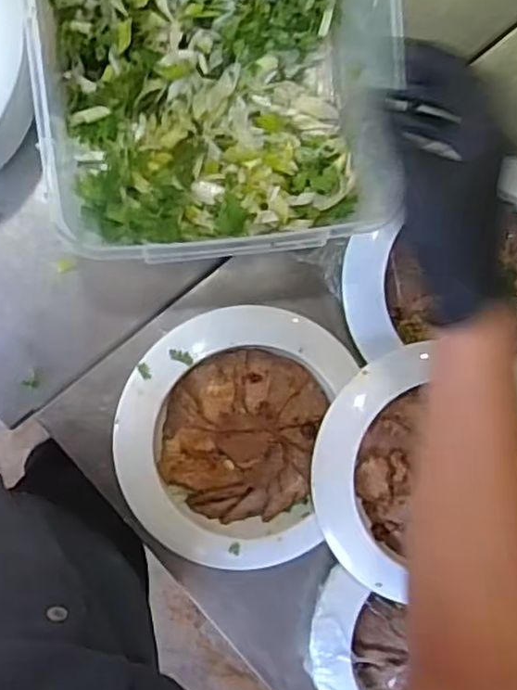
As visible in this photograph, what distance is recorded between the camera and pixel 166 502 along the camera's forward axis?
0.610 metres

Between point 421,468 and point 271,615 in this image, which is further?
point 271,615

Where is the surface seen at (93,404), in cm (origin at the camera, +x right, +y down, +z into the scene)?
(-15.7, 5.6, 62.7)

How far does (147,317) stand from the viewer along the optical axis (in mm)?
632

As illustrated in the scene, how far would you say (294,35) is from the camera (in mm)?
610

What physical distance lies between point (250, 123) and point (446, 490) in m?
0.379

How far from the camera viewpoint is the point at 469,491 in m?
0.426

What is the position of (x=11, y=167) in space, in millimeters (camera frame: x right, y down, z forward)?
(-225, -161, 594)

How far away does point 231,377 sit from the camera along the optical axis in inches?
24.12

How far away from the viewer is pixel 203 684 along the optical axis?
1.464m

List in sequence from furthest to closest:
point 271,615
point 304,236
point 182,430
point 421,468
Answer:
point 271,615 → point 182,430 → point 304,236 → point 421,468

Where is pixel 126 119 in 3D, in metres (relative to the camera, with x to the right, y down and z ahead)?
(-0.116, -0.196, 0.574)

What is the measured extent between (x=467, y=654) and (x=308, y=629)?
29.4 cm

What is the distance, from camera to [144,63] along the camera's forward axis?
0.581m

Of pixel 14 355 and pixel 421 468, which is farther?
pixel 14 355

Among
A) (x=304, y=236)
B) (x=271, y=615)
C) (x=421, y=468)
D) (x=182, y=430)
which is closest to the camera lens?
(x=421, y=468)

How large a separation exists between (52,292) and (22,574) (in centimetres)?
28.0

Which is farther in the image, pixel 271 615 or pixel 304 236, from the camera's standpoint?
pixel 271 615

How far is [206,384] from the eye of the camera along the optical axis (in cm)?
60.7

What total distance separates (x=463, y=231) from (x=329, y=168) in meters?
0.229

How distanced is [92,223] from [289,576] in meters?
0.395

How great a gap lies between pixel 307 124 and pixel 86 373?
31.1 centimetres

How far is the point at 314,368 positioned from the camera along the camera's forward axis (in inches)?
24.67
